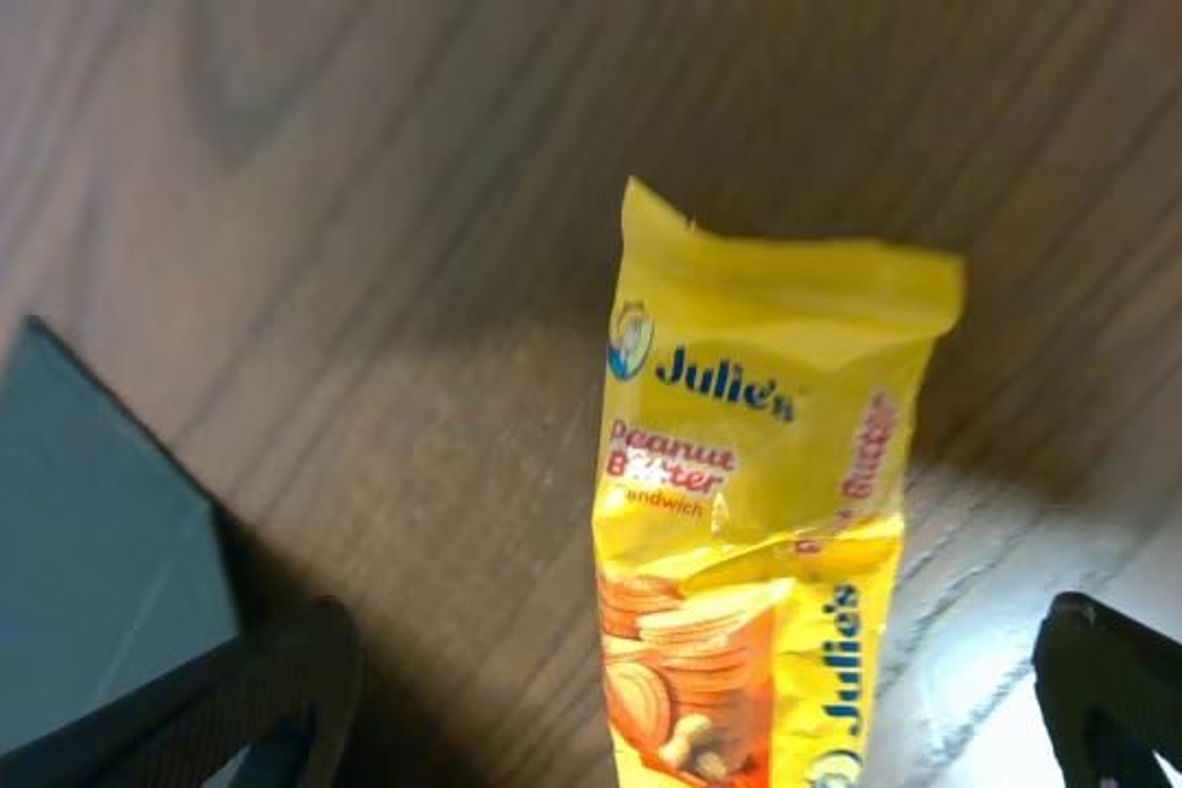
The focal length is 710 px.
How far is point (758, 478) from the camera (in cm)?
11.2
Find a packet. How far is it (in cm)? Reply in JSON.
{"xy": [773, 335], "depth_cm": 10.7}
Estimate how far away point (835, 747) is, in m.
0.114
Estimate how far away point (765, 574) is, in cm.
11.6
